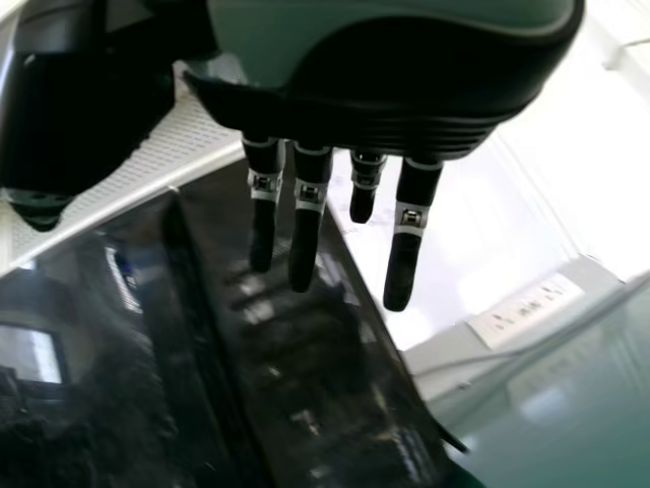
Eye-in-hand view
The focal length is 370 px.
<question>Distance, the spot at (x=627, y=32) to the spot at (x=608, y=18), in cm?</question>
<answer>5.2cm</answer>
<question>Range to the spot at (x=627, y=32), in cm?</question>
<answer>60.7cm</answer>
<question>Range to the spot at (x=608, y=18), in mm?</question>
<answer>624mm</answer>
